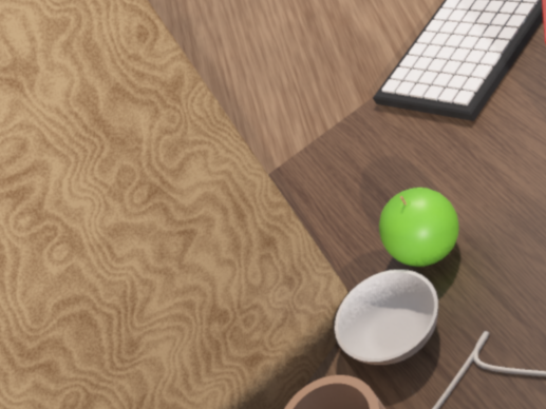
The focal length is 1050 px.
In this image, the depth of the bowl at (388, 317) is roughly 0.956 m.
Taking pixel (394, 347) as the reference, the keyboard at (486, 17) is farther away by 0.218 m.
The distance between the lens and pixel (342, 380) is 0.877 m.
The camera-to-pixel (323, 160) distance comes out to 1.143 m.
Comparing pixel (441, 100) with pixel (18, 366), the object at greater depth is pixel (441, 100).
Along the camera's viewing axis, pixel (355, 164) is 1.116 m out.
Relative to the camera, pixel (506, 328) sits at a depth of 0.895 m.
